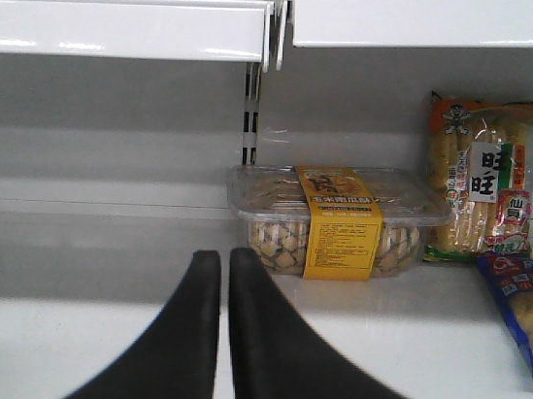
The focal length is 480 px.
<question>Judging by the image, which way, down or up, should the snack bag at (480, 141) go to reach the yellow label at (346, 215)?</question>
<answer>Down</answer>
<question>Compared to the yellow label at (346, 215), does the snack bag at (480, 141) lie to the left or the right in this wrist-camera image?</question>
<answer>Right</answer>
<question>Would a 5 cm gap between the fingers be too small for the yellow label at (346, 215)?</question>
<answer>Yes</answer>
